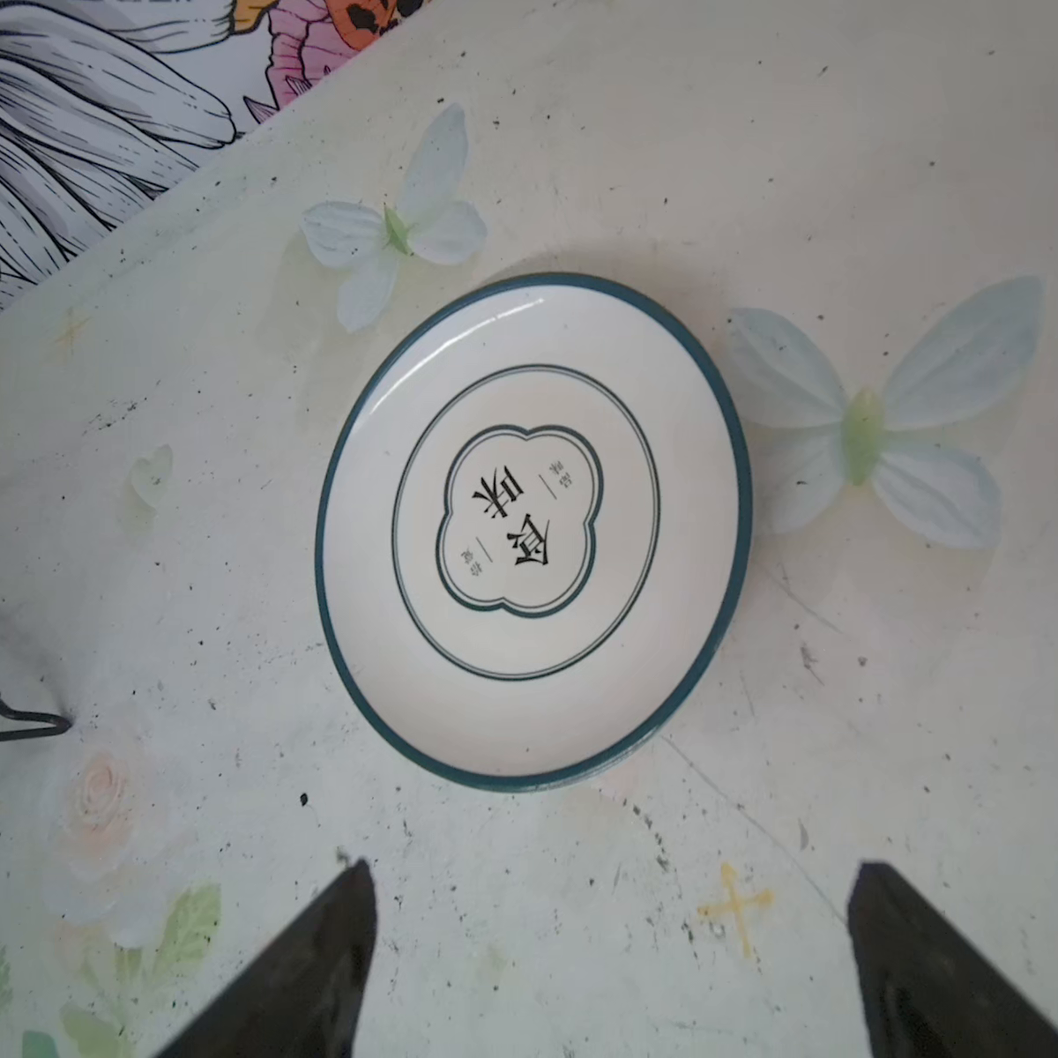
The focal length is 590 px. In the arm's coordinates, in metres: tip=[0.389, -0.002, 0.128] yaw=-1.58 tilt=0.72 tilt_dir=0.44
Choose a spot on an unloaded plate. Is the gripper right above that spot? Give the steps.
Unloaded plate: pixel (531, 532)
Where the gripper would land: (731, 775)
Error right in the image ≈ -0.075 m
Error up in the image ≈ 0.084 m
Image right, in the arm's axes = (cos(yaw), sin(yaw)) = (cos(-1.58), sin(-1.58)) = (-0.009, -1.000)
Image up, in the arm's axes = (-sin(yaw), cos(yaw)) = (1.000, -0.009)
Move = error right * image right + error up * image up = -0.075 * (-0.009, -1.000) + 0.084 * (1.000, -0.009) = (0.085, 0.074) m
Target = tip + move = (0.389, -0.002) + (0.085, 0.074) = (0.474, 0.072) m
Length of the move = sqrt(0.085^2 + 0.074^2) = 0.113 m
Lined up (within 0.02 m)? 0.113 >= 0.02, so no
